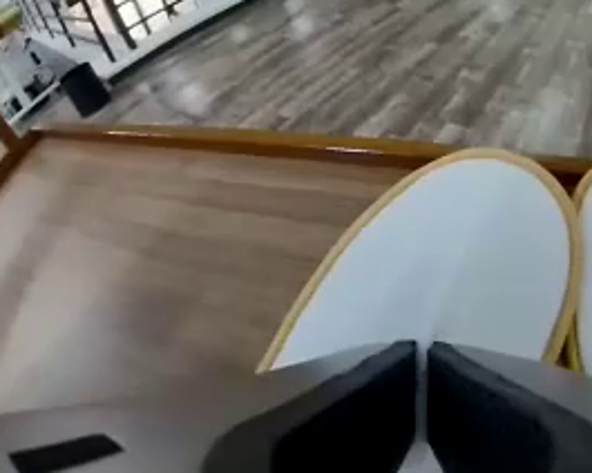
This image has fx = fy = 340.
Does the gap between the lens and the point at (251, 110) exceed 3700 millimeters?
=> No
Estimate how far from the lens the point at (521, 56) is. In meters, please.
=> 1.211 meters
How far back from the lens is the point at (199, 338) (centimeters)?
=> 18.1 centimeters
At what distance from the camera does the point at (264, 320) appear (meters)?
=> 0.175 meters
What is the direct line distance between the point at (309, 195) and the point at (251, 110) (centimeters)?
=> 142.0 centimeters
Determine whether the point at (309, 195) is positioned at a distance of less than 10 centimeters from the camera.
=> No
